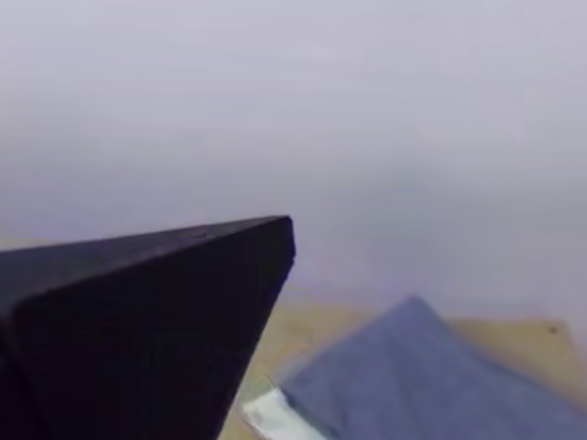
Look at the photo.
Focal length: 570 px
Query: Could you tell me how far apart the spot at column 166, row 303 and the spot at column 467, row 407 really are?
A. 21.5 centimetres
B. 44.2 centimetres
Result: B
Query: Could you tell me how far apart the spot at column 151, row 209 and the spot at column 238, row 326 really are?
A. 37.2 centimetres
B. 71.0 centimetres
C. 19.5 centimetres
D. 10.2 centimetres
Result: B
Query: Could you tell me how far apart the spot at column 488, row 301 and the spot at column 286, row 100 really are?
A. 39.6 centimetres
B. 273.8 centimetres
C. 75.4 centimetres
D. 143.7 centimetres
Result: A
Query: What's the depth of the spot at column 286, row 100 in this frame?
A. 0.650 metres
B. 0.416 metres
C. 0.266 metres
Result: A
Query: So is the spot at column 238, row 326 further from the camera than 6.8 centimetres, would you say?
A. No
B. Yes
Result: B
